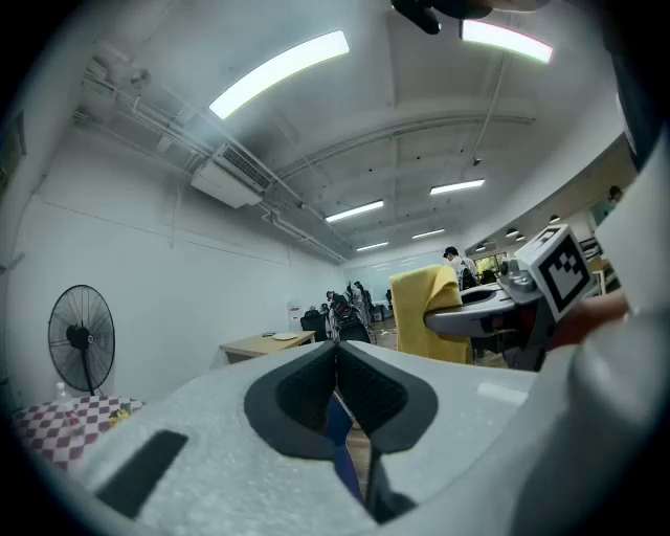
Q1. What's the depth to point <449, 153>?
A1. 2.50m.

Q2. Point <373, 261> vs point <389, 120>: how much deeper into the scene is the first?
A2. 4.62m.

Q3. Which is farther away in this picture, point <342, 230> or point <207, 287>?
A3. Point <342, 230>.

Q4. What depth would a depth sensor at the camera report for point <258, 296>?
A4. 2.67m.

Q5. Now find how far point <373, 261> is from point <342, 230>.
A5. 1.77m.

Q6. Estimate the real-world distance between point <207, 287> and point <258, 296>.
A6. 0.98m.

